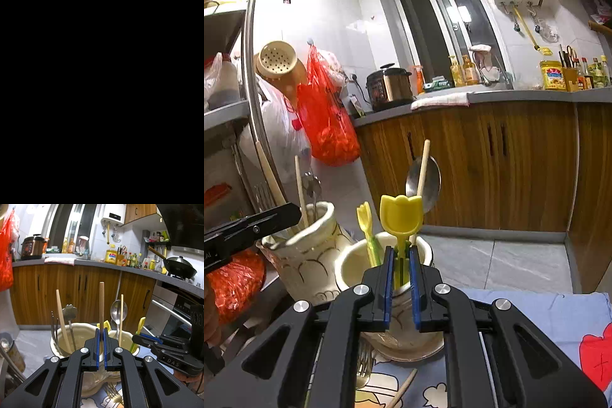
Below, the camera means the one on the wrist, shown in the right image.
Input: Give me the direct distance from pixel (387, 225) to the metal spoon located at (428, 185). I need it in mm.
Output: 62
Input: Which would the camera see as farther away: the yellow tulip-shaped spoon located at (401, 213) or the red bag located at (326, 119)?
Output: red bag
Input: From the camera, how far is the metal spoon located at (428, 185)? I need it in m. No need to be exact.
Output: 0.16
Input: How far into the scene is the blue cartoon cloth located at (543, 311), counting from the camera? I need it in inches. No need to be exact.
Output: 6
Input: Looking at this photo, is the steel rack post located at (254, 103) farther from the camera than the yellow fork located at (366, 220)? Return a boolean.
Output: True
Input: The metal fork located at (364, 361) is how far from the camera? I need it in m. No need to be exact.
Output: 0.16
